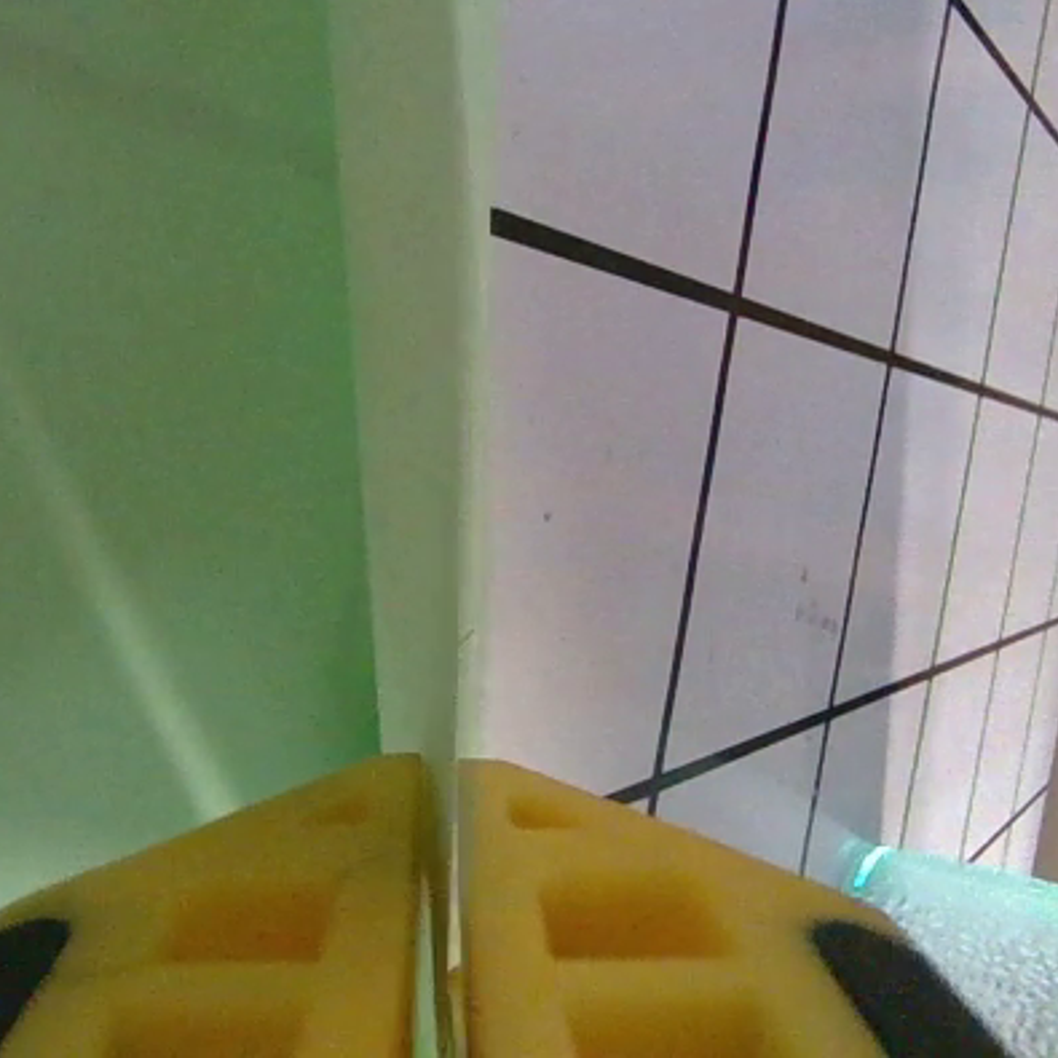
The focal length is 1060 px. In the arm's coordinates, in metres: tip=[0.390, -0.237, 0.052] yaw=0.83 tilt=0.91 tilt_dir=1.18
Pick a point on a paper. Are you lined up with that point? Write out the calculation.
Paper: at (25, 362)
Spot straight below the gripper: (170, 687)
Offset right in the picture ≈ -0.014 m
Offset up in the picture ≈ 0.037 m
Picture right, in the arm's axes = (cos(yaw), sin(yaw)) = (cos(0.83), sin(0.83)) = (0.675, 0.738)
Picture up, in the arm's axes = (-sin(yaw), cos(yaw)) = (-0.738, 0.675)
Move = offset right · picture right + offset up · picture up = -0.014 · (0.675, 0.738) + 0.037 · (-0.738, 0.675) = (-0.037, 0.015) m
New position = tip + move = (0.390, -0.237) + (-0.037, 0.015) = (0.353, -0.222) m
Distance to move = √((-0.037)² + 0.015²) = 0.040 m
Lined up (within 0.02 m)? 0.040 ≥ 0.02, so no
